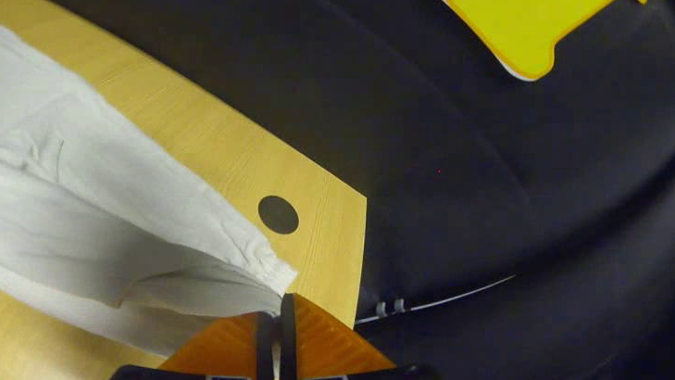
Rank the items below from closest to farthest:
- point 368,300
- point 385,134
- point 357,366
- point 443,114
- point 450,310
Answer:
point 357,366
point 443,114
point 385,134
point 450,310
point 368,300

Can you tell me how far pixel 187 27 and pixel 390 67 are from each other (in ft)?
0.81

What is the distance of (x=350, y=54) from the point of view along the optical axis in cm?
28.2

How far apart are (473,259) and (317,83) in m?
0.38

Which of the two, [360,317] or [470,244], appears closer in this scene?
[470,244]

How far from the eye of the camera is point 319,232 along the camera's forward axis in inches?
14.34

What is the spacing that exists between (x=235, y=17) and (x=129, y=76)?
0.567 feet

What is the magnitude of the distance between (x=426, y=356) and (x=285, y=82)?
1.649ft

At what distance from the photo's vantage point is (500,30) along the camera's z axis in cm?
21.4

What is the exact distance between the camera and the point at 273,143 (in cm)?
40.5

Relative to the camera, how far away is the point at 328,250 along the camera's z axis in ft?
1.17

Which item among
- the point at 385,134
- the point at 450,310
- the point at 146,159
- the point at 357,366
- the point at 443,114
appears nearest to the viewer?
the point at 357,366

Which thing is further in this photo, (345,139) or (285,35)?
(345,139)

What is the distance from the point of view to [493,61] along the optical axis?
24.7cm

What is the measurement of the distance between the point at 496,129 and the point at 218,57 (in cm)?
35.4

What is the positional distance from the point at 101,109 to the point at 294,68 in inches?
8.88

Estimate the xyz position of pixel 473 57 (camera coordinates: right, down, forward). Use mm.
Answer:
(146, -143, 251)

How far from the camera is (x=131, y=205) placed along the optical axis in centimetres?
21.6

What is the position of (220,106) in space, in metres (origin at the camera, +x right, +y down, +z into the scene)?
(-0.159, -0.133, 0.375)

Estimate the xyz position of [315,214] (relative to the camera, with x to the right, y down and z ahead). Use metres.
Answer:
(-0.028, 0.036, 0.378)

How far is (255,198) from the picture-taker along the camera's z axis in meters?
0.33

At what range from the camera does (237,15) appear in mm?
256

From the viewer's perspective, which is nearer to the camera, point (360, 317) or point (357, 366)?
point (357, 366)
